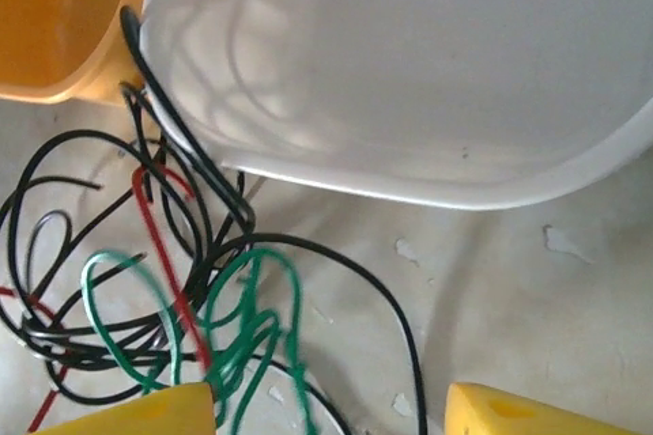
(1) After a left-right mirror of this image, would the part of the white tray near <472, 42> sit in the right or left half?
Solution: Left.
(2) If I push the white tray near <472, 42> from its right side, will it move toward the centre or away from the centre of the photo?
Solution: Toward the centre.
